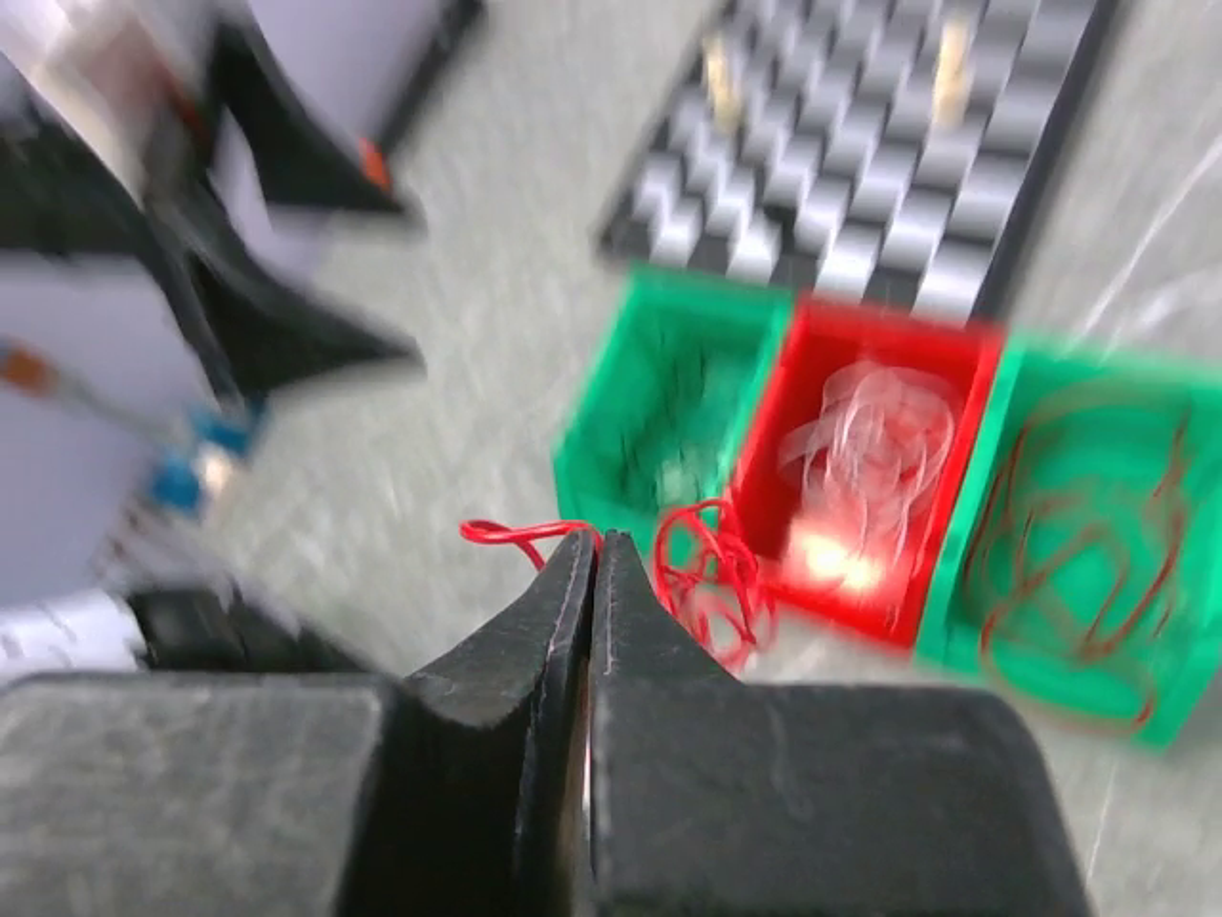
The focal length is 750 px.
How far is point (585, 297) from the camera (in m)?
0.638
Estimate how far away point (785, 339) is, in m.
0.461
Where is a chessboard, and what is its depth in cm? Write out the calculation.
Position in the image: (842, 186)
Endpoints: (672, 92), (1053, 165)
Apparent size = √((1053 − 672)² + (165 − 92)²) = 388 px
True size ≈ 31.3 cm
Depth = focal length × true size ÷ apparent size = 750 × 31.3 ÷ 388 = 60.5 cm
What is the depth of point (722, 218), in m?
0.585
